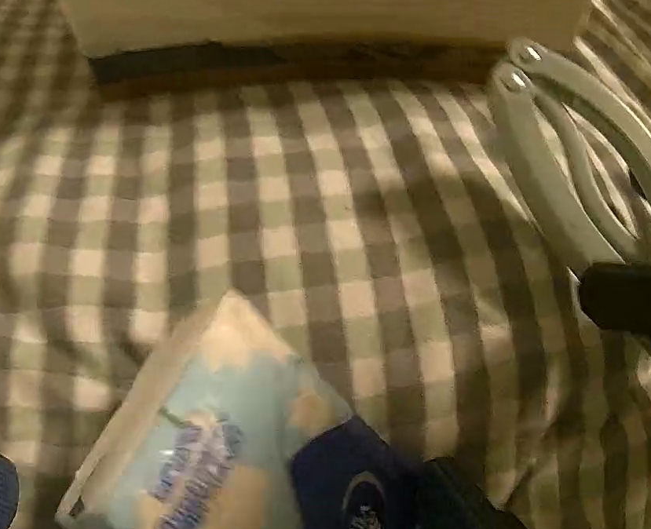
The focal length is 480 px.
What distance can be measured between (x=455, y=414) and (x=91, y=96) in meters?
0.167

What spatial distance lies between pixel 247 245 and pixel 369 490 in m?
0.073

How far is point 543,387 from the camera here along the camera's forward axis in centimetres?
12.2

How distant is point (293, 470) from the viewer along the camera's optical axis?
8.6 centimetres

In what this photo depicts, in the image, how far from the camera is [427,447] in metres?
0.110

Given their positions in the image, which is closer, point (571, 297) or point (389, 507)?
point (389, 507)

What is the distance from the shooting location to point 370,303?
12.8cm

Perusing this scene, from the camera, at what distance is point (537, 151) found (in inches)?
4.43

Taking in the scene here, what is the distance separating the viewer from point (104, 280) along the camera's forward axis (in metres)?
0.121

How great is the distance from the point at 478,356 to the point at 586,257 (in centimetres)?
3.9

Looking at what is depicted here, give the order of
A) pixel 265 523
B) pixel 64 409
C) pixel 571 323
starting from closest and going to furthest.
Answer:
pixel 265 523 → pixel 64 409 → pixel 571 323

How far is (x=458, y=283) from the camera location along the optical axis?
0.134 meters

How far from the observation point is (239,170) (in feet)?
0.488

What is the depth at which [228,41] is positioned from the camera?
0.165 m

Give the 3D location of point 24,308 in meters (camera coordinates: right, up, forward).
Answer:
(-0.081, -0.011, 0.112)

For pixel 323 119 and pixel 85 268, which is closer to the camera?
pixel 85 268

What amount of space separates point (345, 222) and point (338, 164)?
24 millimetres

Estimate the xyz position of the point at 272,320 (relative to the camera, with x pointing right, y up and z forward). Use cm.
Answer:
(-1.3, -1.4, 12.2)

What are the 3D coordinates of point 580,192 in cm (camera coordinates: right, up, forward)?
(6.8, 2.0, 11.4)

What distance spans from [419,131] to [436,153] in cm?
1.1

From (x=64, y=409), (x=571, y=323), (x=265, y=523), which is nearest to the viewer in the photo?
(x=265, y=523)

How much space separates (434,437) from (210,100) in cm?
13.6

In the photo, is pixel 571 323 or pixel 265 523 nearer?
pixel 265 523
